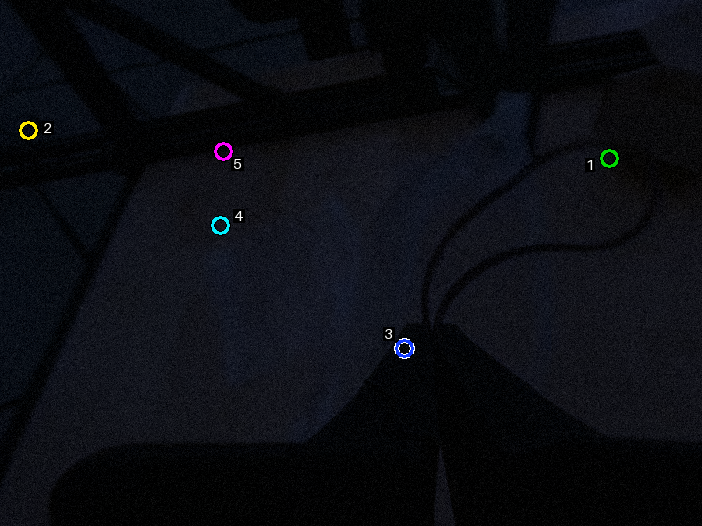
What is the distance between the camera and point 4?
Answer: 52.7 centimetres
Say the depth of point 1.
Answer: 45.8 centimetres
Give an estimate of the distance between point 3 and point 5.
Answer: 57.8 centimetres
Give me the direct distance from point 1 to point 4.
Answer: 41.0 centimetres
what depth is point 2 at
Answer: 221.6 centimetres
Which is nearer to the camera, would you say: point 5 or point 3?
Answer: point 3
